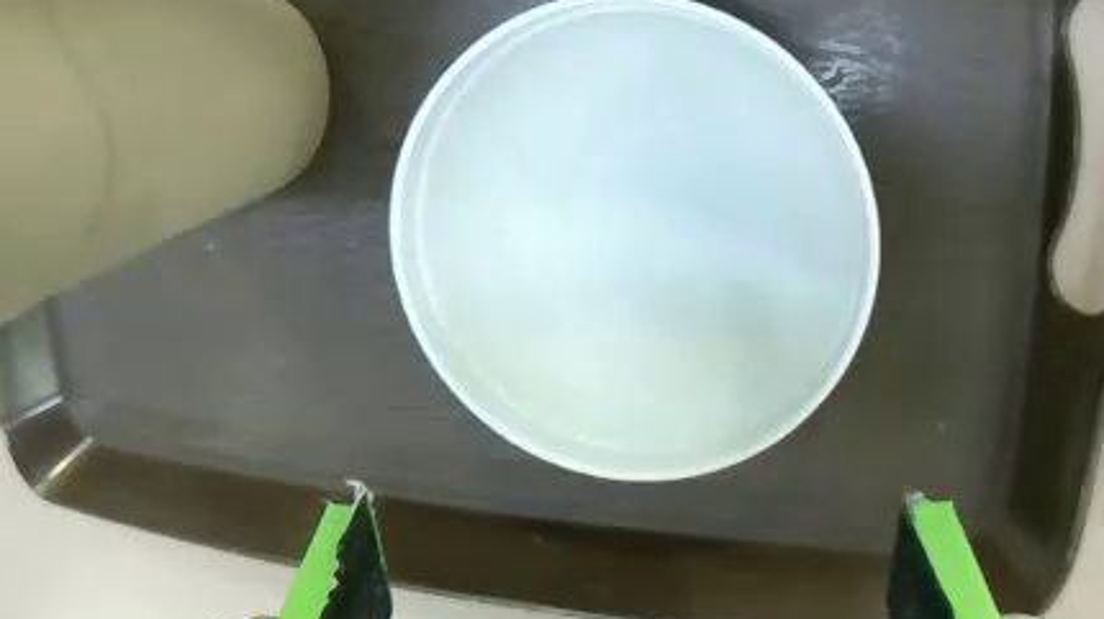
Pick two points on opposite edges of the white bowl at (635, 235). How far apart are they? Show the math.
Actual size ≈ 11.4 cm
Opposite edges: (391, 237), (879, 237)
Size in the image = 879 - 391 = 488 px
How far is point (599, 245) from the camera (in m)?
0.26
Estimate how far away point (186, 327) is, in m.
0.31
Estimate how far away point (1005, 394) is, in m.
0.25
